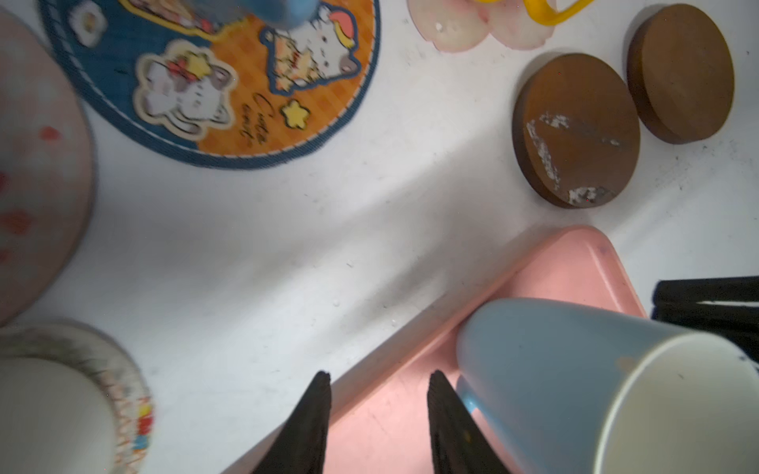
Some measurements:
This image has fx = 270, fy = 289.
### is the scuffed brown disc at pixel <574, 130> down or up from the pink flower coaster at pixel <455, 28> in the frame
Down.

### Please indicate whether the robot's gripper is to the left or right of the pink flower coaster at pixel <455, 28> in the image.
Left.

### Going by the image alone, is the scuffed brown disc at pixel <574, 130> on the right or the left of the pink flower coaster at pixel <455, 28>?
Right.

### To get to the plain brown disc at pixel <681, 73>, must the blue cartoon coaster at pixel <231, 81> move right or left in the picture?
Right.

